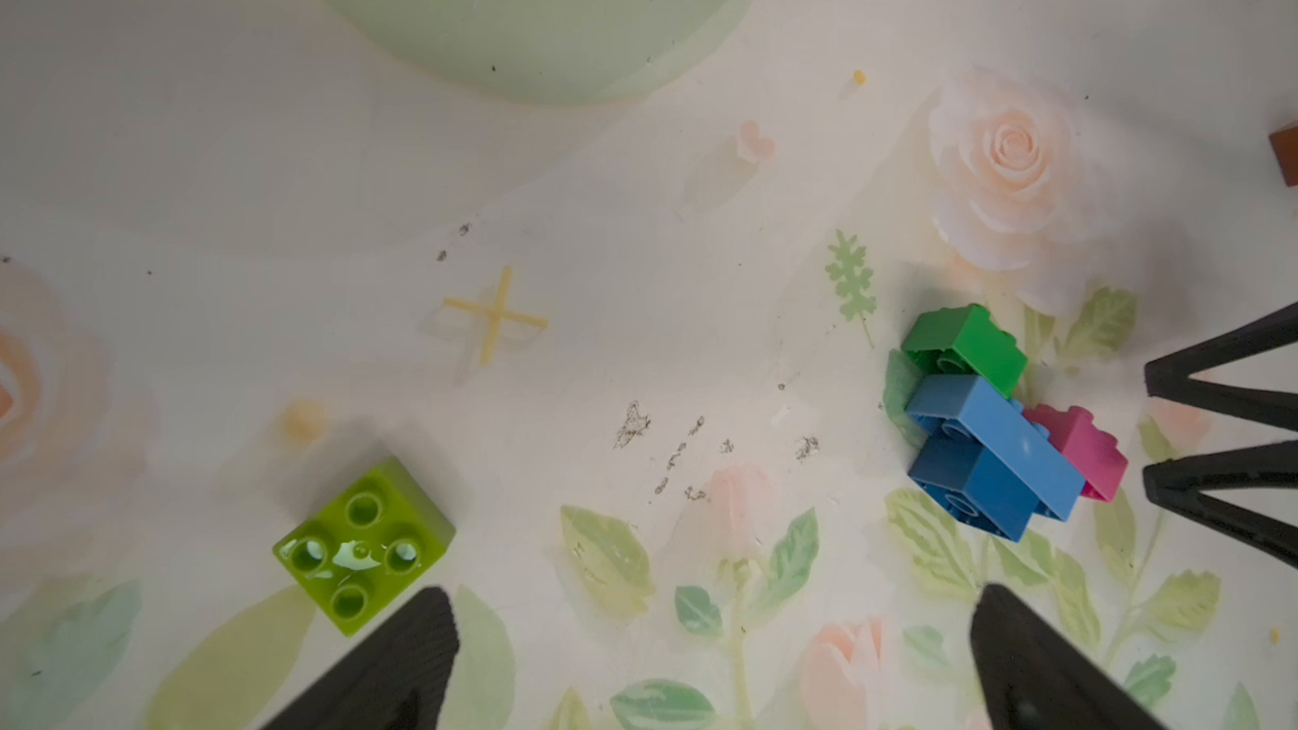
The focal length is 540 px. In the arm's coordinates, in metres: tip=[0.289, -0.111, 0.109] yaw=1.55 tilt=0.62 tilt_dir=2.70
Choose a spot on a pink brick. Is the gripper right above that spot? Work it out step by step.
Pink brick: pixel (1085, 444)
Where the gripper would land: (638, 491)
Error right in the image ≈ 0.178 m
Error up in the image ≈ 0.012 m
Image right, in the arm's axes = (cos(yaw), sin(yaw)) = (cos(1.55), sin(1.55)) = (0.021, 1.000)
Image up, in the arm's axes = (-sin(yaw), cos(yaw)) = (-1.000, 0.021)
Move = error right * image right + error up * image up = 0.178 * (0.021, 1.000) + 0.012 * (-1.000, 0.021) = (-0.008, 0.178) m
Target = tip + move = (0.289, -0.111) + (-0.008, 0.178) = (0.281, 0.067) m
Distance to move = sqrt((-0.008)^2 + 0.178^2) = 0.178 m
Lined up (within 0.02 m)? 0.178 >= 0.02, so no
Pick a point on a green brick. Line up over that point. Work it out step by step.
Green brick: pixel (956, 341)
Where the gripper would land: (638, 491)
Error right in the image ≈ 0.121 m
Error up in the image ≈ 0.052 m
Image right, in the arm's axes = (cos(yaw), sin(yaw)) = (cos(1.55), sin(1.55)) = (0.021, 1.000)
Image up, in the arm's axes = (-sin(yaw), cos(yaw)) = (-1.000, 0.021)
Move = error right * image right + error up * image up = 0.121 * (0.021, 1.000) + 0.052 * (-1.000, 0.021) = (-0.049, 0.122) m
Target = tip + move = (0.289, -0.111) + (-0.049, 0.122) = (0.240, 0.011) m
Distance to move = sqrt((-0.049)^2 + 0.122^2) = 0.131 m
Lined up already (within 0.02 m)? 0.131 >= 0.02, so no
